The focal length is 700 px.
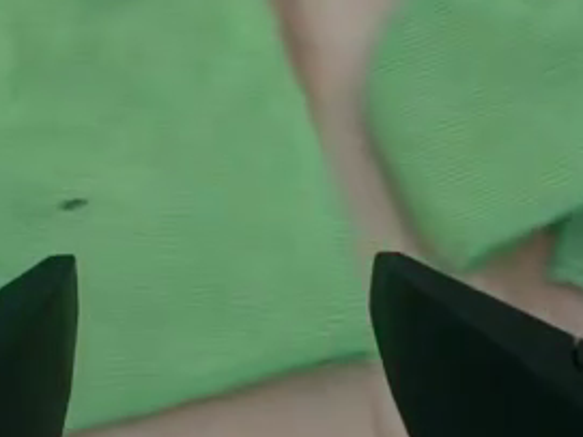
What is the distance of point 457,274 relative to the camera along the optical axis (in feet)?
0.764

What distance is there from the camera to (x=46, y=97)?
240mm

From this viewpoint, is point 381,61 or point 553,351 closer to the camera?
point 553,351

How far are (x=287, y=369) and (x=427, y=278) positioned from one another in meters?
0.120

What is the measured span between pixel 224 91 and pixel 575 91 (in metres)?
0.111

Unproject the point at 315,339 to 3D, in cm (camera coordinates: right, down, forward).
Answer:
(0.6, 3.6, 21.8)

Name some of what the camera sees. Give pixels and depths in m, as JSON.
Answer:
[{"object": "green cloth", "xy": [11, 57], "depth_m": 0.239}]

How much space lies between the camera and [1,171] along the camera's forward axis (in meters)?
0.231

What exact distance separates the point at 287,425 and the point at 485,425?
0.443ft

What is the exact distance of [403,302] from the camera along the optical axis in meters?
0.100

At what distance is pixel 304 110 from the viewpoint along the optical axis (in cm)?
24.2

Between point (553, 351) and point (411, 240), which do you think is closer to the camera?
point (553, 351)

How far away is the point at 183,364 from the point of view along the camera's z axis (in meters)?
0.212

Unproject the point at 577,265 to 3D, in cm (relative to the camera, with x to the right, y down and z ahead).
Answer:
(8.5, 1.4, 23.1)

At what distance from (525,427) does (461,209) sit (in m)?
0.151

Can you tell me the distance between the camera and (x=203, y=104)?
9.58 inches

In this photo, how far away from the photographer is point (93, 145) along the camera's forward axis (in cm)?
23.8
